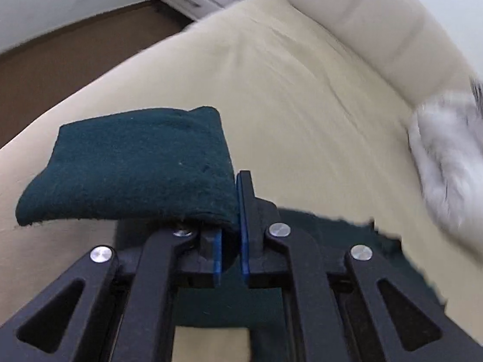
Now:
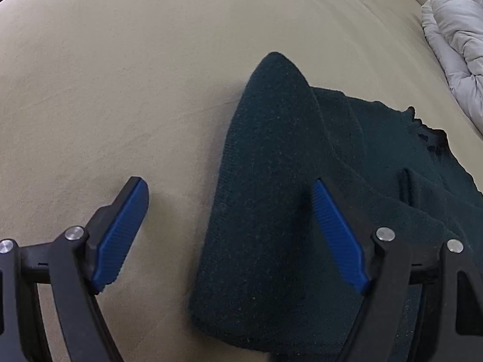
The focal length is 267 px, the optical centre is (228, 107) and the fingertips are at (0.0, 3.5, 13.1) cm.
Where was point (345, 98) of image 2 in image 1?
[311, 212]
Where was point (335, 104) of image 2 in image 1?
[304, 220]
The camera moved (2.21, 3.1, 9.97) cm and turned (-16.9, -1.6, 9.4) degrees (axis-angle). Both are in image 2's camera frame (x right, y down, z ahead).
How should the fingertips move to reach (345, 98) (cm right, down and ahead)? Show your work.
Match in image 1: (311, 212)
Lens distortion: too large to triangulate
Estimated depth ≈ 22.2 cm
Right of the camera ≈ 10.4 cm
Down from the camera ≈ -0.9 cm
Offset = (right, down, depth) − fingertips = (10.4, -0.9, 22.2) − (0.0, 3.5, 13.1) = (10.4, -4.4, 9.1) cm
Between the fingers? no
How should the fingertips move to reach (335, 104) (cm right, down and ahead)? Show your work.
Match in image 1: (304, 220)
Lens distortion: too large to triangulate
Estimated depth ≈ 21.2 cm
Right of the camera ≈ 9.0 cm
Down from the camera ≈ -0.3 cm
Offset = (right, down, depth) − fingertips = (9.0, -0.3, 21.2) − (0.0, 3.5, 13.1) = (9.0, -3.8, 8.1) cm
Between the fingers? no
